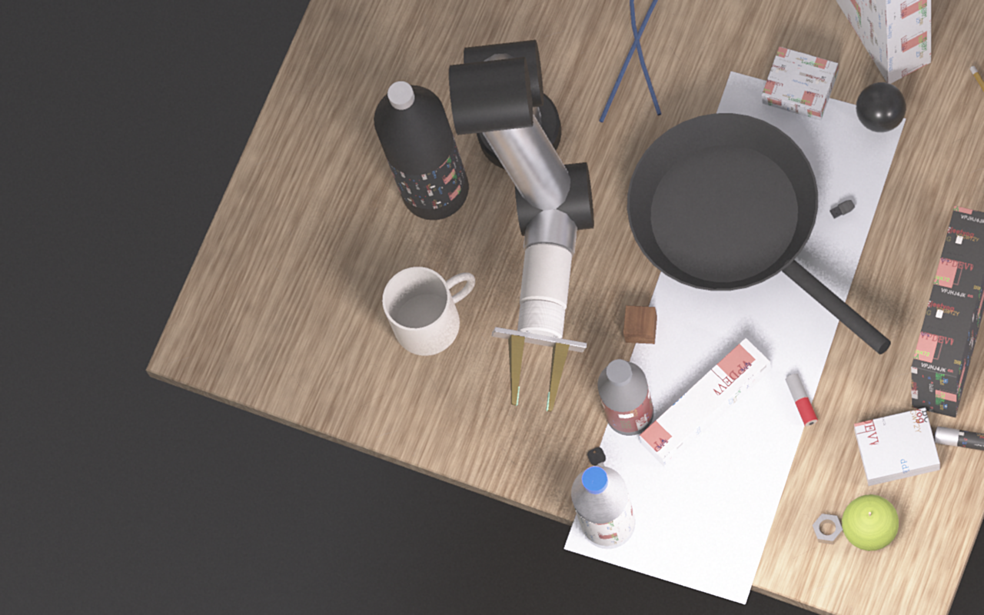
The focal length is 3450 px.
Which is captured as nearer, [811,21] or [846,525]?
[846,525]

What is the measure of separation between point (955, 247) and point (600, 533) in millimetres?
550

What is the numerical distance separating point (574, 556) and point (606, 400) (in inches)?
40.01

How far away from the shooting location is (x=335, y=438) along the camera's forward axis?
4334mm

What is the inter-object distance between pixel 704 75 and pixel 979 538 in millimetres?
1022

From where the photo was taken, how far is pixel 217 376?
4373 millimetres

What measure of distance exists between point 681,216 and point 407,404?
42.1 cm

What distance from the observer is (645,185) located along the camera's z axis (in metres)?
4.37

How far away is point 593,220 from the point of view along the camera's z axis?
14.021 feet

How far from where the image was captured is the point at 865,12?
4.30 m

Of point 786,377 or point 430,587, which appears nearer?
point 786,377

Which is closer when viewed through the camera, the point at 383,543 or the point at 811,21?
the point at 811,21

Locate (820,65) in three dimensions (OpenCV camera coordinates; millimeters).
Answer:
(417, -307, 4385)

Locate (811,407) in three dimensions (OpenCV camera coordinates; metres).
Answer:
(0.393, 0.123, 4.249)

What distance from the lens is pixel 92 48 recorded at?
5.54 metres

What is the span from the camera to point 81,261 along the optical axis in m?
5.42

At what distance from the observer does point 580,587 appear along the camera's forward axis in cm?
514.2
